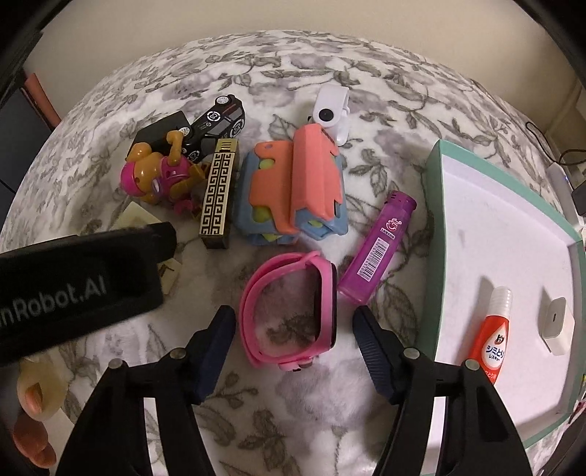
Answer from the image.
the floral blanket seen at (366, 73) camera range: 20.6 centimetres
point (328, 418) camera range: 9.9 centimetres
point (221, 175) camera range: 13.1 centimetres
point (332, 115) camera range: 12.4 centimetres
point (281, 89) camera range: 19.3 centimetres
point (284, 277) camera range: 12.8 centimetres
